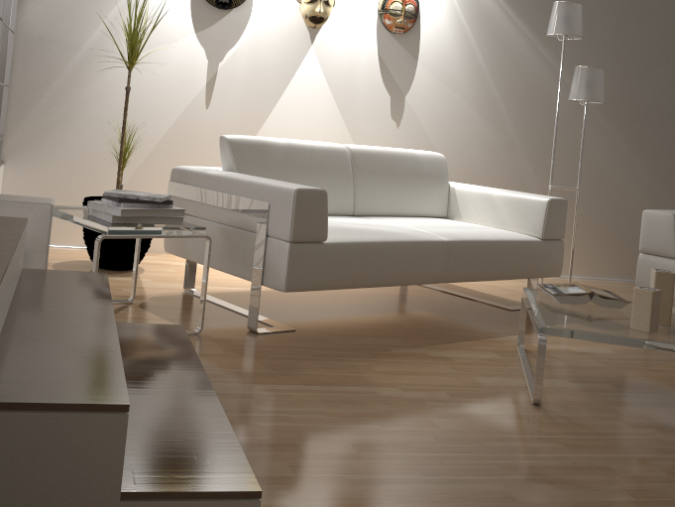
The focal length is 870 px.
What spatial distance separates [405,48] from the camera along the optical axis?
5.23m

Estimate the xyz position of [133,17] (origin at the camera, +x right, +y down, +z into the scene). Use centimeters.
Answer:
(-116, -133, 474)

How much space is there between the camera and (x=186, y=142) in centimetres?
495

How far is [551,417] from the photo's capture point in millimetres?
2803

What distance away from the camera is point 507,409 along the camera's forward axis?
283 cm

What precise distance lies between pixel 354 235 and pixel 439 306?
38.5 inches

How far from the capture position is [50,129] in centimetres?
471

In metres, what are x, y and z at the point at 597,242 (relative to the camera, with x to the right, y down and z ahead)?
(1.69, -0.08, 5.82)

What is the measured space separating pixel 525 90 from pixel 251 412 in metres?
3.63

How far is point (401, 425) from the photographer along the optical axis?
2564 millimetres

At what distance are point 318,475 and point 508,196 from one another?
2616 mm

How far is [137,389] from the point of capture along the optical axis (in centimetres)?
211

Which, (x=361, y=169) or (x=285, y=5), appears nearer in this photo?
(x=361, y=169)

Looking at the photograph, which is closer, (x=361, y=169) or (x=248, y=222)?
(x=248, y=222)

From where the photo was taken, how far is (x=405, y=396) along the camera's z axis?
284cm

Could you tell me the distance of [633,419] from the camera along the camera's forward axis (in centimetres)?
288

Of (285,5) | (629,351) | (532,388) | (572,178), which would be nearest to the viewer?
(532,388)

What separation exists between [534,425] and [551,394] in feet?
1.22

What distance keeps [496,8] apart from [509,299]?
186cm

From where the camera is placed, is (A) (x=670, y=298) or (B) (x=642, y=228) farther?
(B) (x=642, y=228)

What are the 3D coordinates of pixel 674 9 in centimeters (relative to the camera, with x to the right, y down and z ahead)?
(225, -162, 573)

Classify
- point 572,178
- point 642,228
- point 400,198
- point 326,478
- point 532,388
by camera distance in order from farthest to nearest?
point 572,178 > point 400,198 > point 642,228 > point 532,388 > point 326,478

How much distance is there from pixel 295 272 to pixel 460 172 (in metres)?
2.44
